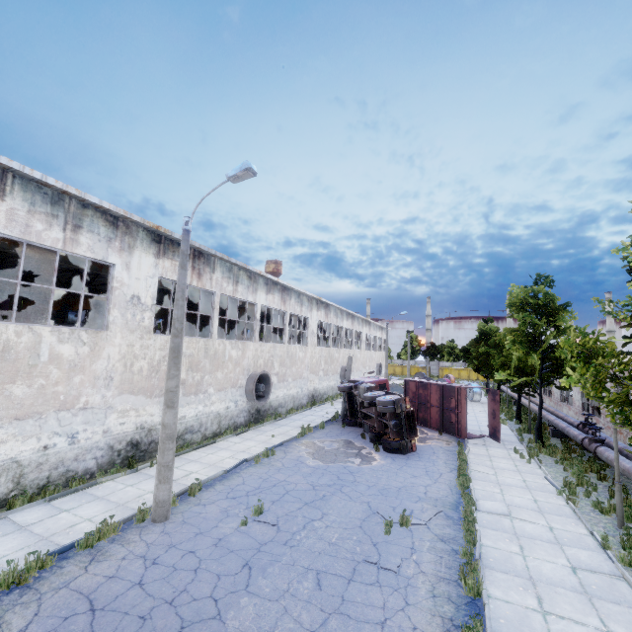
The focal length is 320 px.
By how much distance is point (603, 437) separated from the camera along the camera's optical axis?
48.0ft

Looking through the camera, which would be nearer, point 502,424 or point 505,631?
point 505,631

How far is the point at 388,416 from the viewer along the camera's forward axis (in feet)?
53.9

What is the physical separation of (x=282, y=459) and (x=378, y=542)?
6.83 meters

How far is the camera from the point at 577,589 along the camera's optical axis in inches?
273

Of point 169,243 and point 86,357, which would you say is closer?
point 86,357

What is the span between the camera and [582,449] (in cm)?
1775

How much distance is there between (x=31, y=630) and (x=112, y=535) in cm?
276

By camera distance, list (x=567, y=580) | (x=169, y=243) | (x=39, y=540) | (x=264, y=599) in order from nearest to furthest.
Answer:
(x=264, y=599)
(x=567, y=580)
(x=39, y=540)
(x=169, y=243)

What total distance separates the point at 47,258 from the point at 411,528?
1643 centimetres

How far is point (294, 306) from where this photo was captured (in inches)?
1032

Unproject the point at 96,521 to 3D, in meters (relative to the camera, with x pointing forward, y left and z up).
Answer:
(8.77, 6.09, -5.71)

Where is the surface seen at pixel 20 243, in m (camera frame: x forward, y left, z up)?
(11.98, 11.22, 2.75)

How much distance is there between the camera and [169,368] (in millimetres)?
9336

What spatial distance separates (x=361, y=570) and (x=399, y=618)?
4.59ft

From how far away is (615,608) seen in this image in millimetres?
6414

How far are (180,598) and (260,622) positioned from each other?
172cm

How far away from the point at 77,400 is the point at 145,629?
26.8ft

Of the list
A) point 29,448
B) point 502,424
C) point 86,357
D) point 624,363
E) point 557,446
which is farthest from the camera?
point 502,424

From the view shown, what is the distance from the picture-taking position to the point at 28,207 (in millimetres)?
9859

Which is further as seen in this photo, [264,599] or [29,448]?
[29,448]

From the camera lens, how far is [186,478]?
11891mm

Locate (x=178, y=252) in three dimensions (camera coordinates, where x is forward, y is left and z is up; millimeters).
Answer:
(15203, 6628, 3064)
